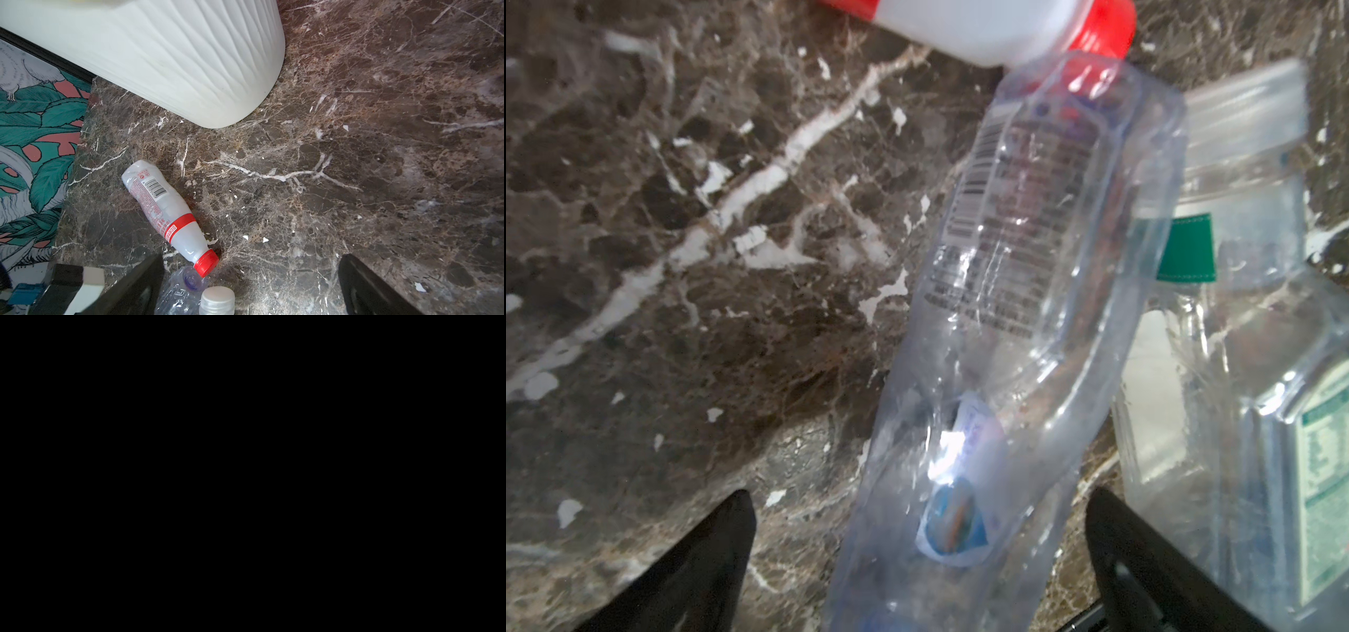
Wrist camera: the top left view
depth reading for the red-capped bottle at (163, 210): 25 centimetres
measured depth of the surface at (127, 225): 36 centimetres
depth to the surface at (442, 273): 15 centimetres
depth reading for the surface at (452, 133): 17 centimetres
